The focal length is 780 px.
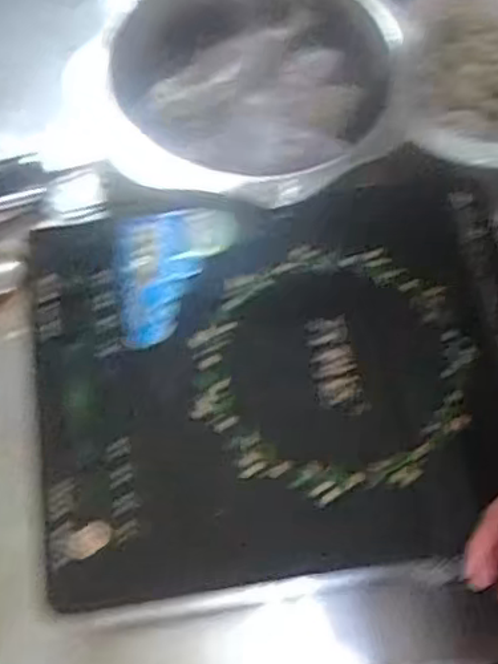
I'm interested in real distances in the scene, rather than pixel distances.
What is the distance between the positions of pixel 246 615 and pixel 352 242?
32.2 centimetres

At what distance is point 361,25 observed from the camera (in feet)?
2.60

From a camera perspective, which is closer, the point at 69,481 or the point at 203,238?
the point at 69,481

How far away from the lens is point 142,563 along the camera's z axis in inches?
20.77

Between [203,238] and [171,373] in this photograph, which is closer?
[171,373]

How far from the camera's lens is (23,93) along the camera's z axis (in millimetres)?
883

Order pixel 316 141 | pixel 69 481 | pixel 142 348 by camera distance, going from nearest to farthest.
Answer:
1. pixel 69 481
2. pixel 142 348
3. pixel 316 141

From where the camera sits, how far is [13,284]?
28.58 inches

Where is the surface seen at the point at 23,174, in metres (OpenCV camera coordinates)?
(-0.209, -0.143, 0.758)

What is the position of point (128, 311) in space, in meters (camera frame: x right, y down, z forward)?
(-0.094, -0.015, 0.618)

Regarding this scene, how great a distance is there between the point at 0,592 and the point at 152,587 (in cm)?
13.9

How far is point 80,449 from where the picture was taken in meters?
0.57

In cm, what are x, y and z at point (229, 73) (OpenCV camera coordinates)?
(-1.8, -24.8, 79.5)

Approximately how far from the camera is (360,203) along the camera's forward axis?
0.67 m

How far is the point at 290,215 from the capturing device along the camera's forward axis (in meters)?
0.66

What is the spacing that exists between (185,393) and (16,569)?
186 mm

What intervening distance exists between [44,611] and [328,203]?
38.8cm

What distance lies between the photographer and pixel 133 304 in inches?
24.42

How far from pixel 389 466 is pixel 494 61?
1.538 ft

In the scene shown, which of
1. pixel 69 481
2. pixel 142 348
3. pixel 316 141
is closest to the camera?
pixel 69 481

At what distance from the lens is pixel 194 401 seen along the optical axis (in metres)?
0.58

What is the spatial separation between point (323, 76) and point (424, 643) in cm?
55.2

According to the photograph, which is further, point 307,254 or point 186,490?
point 307,254
